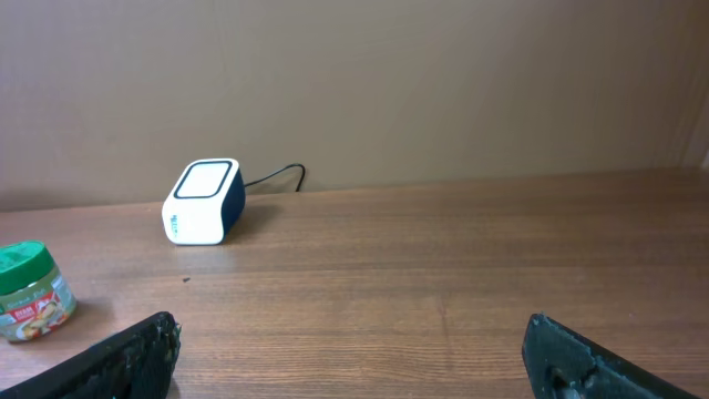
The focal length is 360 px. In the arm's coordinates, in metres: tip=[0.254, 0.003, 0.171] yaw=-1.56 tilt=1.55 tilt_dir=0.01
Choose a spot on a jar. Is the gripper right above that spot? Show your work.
Jar: pixel (38, 303)
Spot straight below the gripper: below the picture
Offset right in the picture ~ -0.328 m
Offset up in the picture ~ 0.203 m
Picture right, in the arm's axes = (cos(yaw), sin(yaw)) = (cos(-1.56), sin(-1.56)) = (0.011, -1.000)
Picture up, in the arm's axes = (-sin(yaw), cos(yaw)) = (1.000, 0.011)
Move = offset right * picture right + offset up * picture up = -0.328 * (0.011, -1.000) + 0.203 * (1.000, 0.011) = (0.199, 0.330) m
Target = tip + move = (0.254, 0.003) + (0.199, 0.330) = (0.453, 0.333) m
Distance to move = sqrt(0.199**2 + 0.330**2) = 0.385 m
Lined up (within 0.02 m)? 0.385 >= 0.02, so no
